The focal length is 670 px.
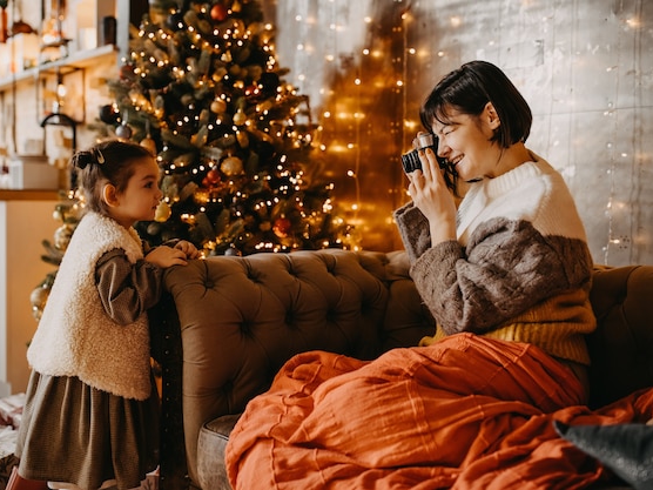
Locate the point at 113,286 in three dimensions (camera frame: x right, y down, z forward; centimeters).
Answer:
(-49, 9, 152)

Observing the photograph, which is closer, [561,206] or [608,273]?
[561,206]

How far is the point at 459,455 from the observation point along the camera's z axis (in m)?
1.14

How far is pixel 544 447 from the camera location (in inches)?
41.7

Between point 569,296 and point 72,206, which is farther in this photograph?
point 72,206

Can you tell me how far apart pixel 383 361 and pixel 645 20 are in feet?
5.04

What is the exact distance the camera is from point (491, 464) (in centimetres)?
106

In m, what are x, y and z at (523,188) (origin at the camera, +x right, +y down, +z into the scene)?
(0.43, -0.12, 1.48)

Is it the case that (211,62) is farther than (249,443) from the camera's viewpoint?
Yes

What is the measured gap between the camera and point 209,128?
104 inches

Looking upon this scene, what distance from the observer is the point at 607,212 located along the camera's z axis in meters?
2.28

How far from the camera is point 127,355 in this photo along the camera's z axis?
160cm

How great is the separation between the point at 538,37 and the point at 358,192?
1173 mm

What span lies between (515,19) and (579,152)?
1.84 ft

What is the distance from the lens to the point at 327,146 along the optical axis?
10.9ft

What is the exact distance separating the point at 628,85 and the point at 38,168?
10.5ft

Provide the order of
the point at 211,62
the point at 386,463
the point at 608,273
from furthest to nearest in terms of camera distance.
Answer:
the point at 211,62 > the point at 608,273 > the point at 386,463

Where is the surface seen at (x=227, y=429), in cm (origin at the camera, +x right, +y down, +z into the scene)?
(-22, 41, 147)

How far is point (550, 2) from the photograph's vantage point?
2.37 m

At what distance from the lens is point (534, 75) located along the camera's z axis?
2.43 m

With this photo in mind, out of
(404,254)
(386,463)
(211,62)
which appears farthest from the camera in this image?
(211,62)

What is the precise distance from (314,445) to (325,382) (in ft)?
0.48

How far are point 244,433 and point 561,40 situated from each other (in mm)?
1781
